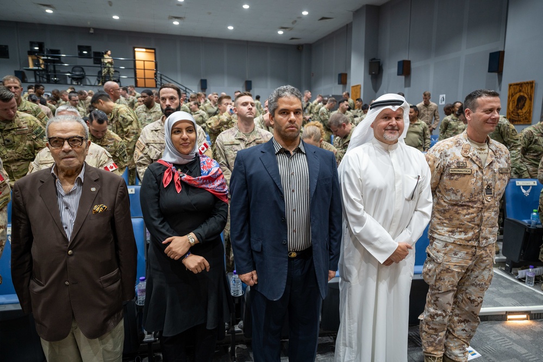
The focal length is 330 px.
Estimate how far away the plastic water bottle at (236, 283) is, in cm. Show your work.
Opposite edges: (234, 270), (237, 297)
Real size ≈ 19.1 cm
Apparent size = √((237 − 234)² + (297 − 270)²) = 27 px
Distance from the camera = focal length × real size ÷ apparent size = 330 × 19.1 ÷ 27 = 233.4 cm
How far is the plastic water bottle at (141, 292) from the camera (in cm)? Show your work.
Opposite edges: (141, 276), (140, 305)
Real size ≈ 19.4 cm
Apparent size = √((141 − 140)² + (305 − 276)²) = 29 px
Distance from the camera = focal length × real size ÷ apparent size = 330 × 19.4 ÷ 29 = 220.8 cm
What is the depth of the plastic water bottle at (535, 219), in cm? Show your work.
Opposite edges: (534, 209), (534, 227)
Real size ≈ 18.7 cm
Apparent size = 227 − 209 = 18 px
Distance from the camera = focal length × real size ÷ apparent size = 330 × 18.7 ÷ 18 = 342.8 cm
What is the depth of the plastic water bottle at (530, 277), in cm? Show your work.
Opposite edges: (531, 265), (529, 286)
Real size ≈ 21.4 cm
Apparent size = √((531 − 529)² + (286 − 265)²) = 21 px
Distance from the camera = focal length × real size ÷ apparent size = 330 × 21.4 ÷ 21 = 336.3 cm
